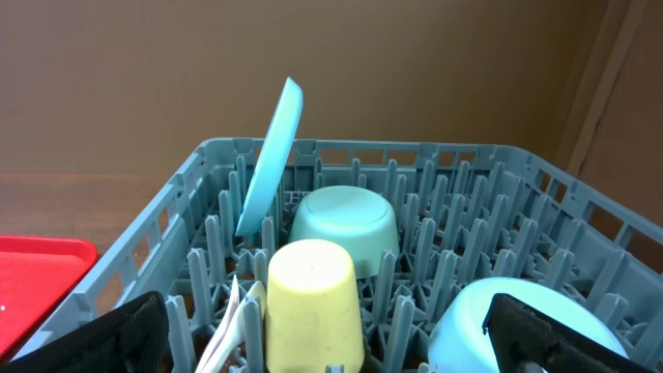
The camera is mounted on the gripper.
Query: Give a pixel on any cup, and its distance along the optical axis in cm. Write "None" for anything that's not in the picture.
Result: (314, 300), 20 centimetres
